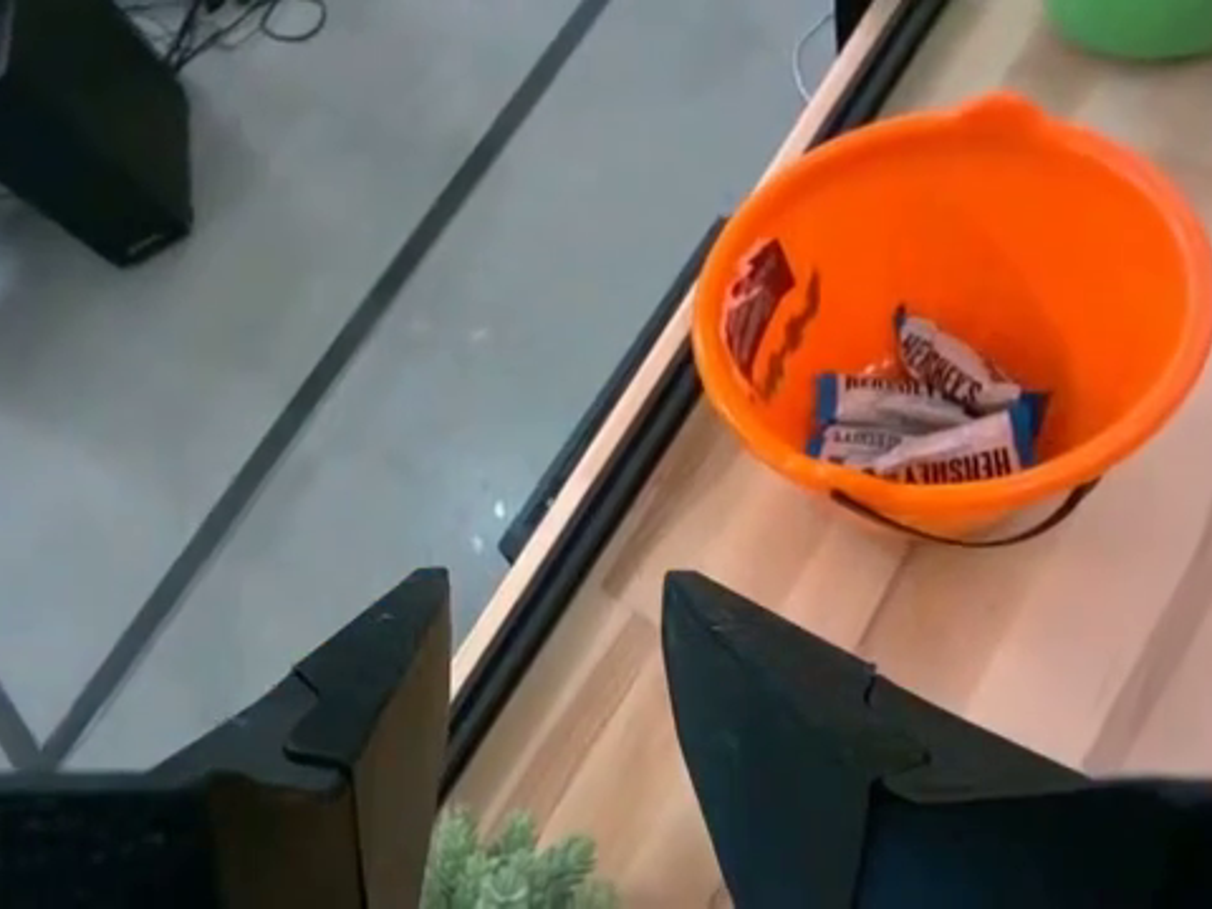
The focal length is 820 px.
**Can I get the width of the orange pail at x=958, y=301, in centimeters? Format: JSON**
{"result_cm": 17}

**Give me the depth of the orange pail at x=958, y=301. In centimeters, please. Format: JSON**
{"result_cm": 38}

